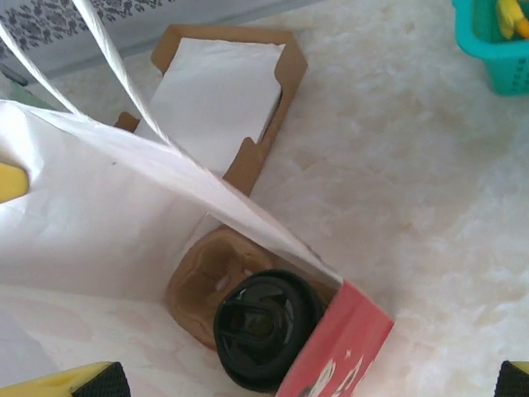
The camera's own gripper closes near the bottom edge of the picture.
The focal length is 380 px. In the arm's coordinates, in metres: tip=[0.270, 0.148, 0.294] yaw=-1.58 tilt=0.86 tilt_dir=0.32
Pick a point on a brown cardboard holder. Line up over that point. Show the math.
Brown cardboard holder: at (199, 282)
Where the gripper would land: (421, 377)
Offset right in the picture ≈ -0.207 m
Offset up in the picture ≈ 0.093 m
Picture right, in the arm's axes = (cos(yaw), sin(yaw)) = (cos(-1.58), sin(-1.58)) = (-0.009, -1.000)
Picture up, in the arm's axes = (-sin(yaw), cos(yaw)) = (1.000, -0.009)
Move = offset right × picture right + offset up × picture up = -0.207 × (-0.009, -1.000) + 0.093 × (1.000, -0.009) = (0.095, 0.206) m
New position = tip + move = (0.270, 0.148) + (0.095, 0.206) = (0.365, 0.354) m
Length of the move = √(0.095² + 0.206²) = 0.227 m
Lined up to begin with (within 0.02 m)? 0.227 ≥ 0.02, so no
